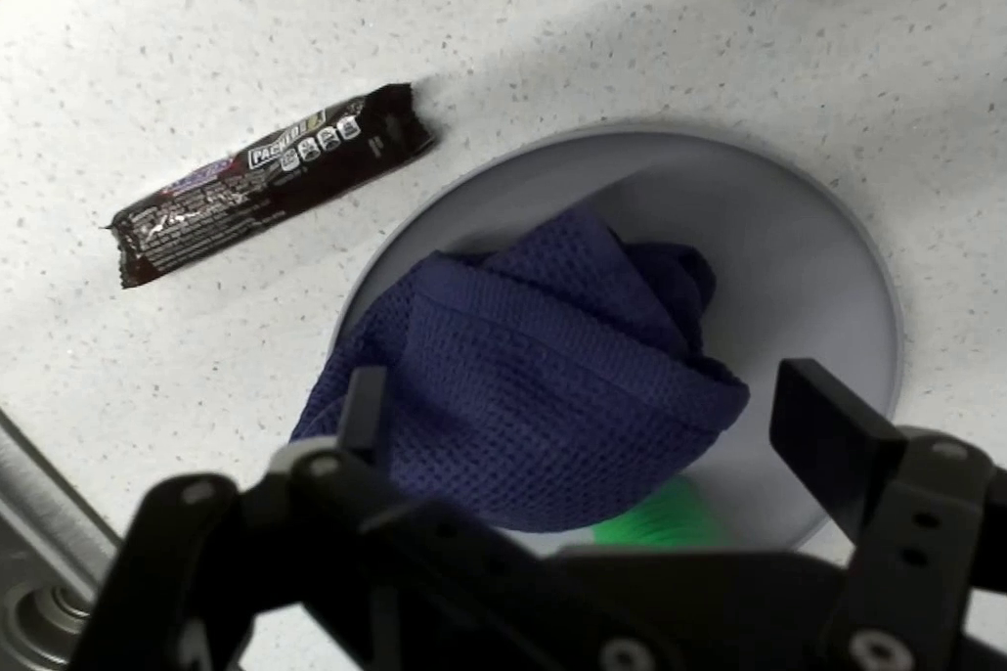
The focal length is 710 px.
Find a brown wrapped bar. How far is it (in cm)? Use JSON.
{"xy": [271, 183], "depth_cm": 27.0}
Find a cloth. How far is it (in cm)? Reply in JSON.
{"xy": [539, 357], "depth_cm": 25.4}
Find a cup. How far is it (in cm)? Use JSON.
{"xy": [662, 518], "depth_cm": 34.2}
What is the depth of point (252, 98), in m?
0.285
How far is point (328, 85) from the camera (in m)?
0.284
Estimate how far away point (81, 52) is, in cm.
27.7
